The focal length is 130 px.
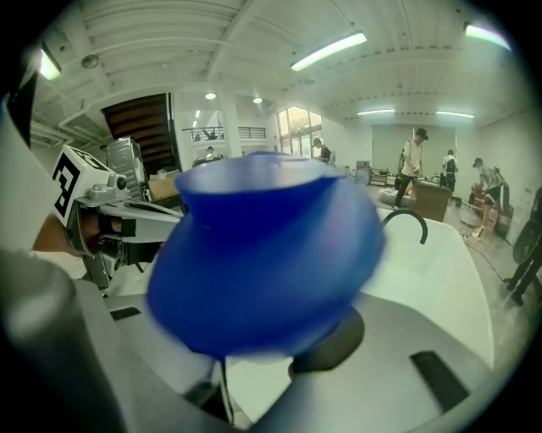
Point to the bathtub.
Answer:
[432, 270]

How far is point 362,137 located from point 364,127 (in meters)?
0.439

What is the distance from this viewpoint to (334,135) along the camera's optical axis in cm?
498.3

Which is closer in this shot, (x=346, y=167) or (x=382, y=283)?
(x=382, y=283)

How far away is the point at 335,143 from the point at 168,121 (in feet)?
20.441

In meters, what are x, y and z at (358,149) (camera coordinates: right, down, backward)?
(3.666, -2.773, -4.478)

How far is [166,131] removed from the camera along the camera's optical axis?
226.7 centimetres

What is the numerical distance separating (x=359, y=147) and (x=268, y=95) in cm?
427.6

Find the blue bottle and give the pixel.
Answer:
[262, 253]

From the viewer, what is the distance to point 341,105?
3.066 m

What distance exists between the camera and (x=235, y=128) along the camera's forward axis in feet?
6.818

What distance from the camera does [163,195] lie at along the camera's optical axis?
1634 mm

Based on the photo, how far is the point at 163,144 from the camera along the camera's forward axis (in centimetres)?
245.9

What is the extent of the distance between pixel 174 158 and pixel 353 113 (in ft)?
20.810

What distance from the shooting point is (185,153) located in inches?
78.26

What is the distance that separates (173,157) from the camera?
2967 mm

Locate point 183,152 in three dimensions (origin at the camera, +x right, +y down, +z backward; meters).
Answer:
(-1.630, -1.146, -1.957)

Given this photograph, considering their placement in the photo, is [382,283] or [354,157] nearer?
[382,283]
